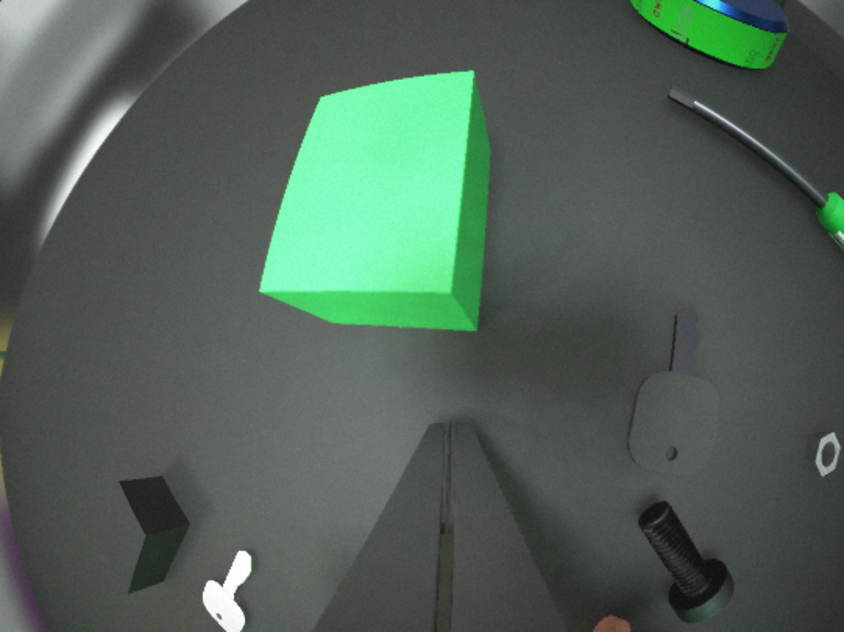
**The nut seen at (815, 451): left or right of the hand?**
right

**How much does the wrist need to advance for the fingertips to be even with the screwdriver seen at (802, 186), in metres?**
approximately 0.034 metres

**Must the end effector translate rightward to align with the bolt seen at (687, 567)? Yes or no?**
yes

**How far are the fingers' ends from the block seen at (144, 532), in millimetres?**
approximately 132 millimetres

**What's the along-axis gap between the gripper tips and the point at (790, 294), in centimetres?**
approximately 1.4 centimetres

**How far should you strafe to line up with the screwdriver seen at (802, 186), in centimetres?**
12.7 centimetres right

